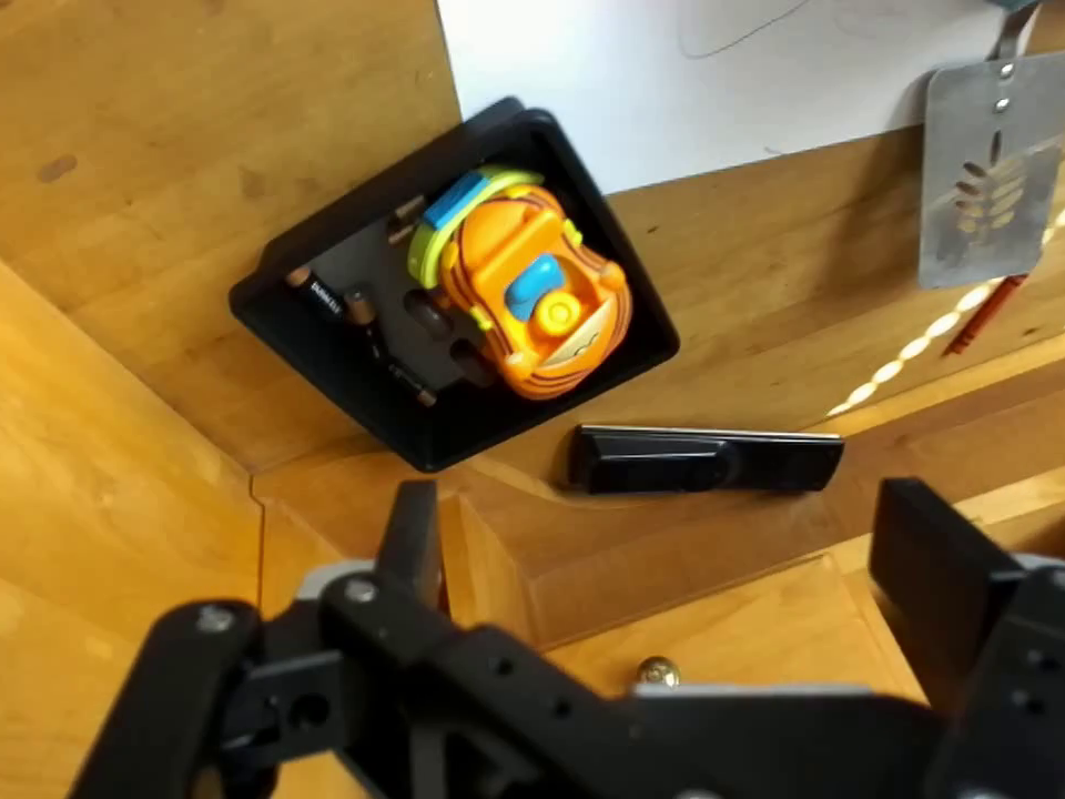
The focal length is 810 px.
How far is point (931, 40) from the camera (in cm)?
38.5
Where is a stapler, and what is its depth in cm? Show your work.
Pixel: (671, 464)
Edge pixels: (567, 460), (836, 466)
Apparent size = sqrt((836 - 567)^2 + (466 - 460)^2) = 269 px
Physical size: about 19.5 cm
Distance = focal length * physical size / apparent size = 810 * 19.5 / 269 = 58.7 cm
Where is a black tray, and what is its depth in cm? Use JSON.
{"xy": [459, 426], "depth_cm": 48.4}
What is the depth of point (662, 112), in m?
0.391
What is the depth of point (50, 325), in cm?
40.2
